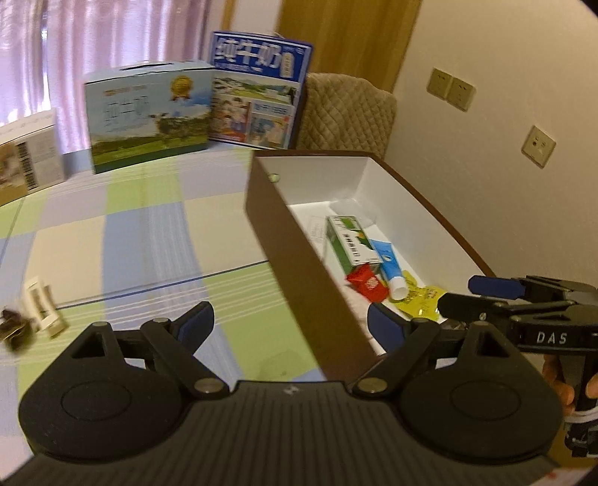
[request] Looking at this photo, is the surface at [316, 12] or the surface at [385, 379] farther from where the picture was taken?
[reply] the surface at [316, 12]
[request] Say whether the surface at [389, 62] sits closer to the lens than the surface at [304, 376] does.
[reply] no
[request] I want to know how far the surface at [415, 33] is from the camera. Roughly is fine. Don't use digits.
[reply] seventy-two centimetres
[request] For this image, determine the depth of the surface at [424, 135]. Roughly is fine. Don't use digits.
[reply] eighty-four centimetres
[request] Between the surface at [304, 376] and the surface at [385, 379], what's the distance? Roughly is fine. Don't use digits.
[reply] twenty-seven centimetres
[request] Is the camera more than 100 centimetres away from the surface at [509, 267]?
[reply] no
[request] Say how far the surface at [316, 12] is from the surface at [415, 33]. Roughly is fine. Don't use digits.
[reply] forty-two centimetres
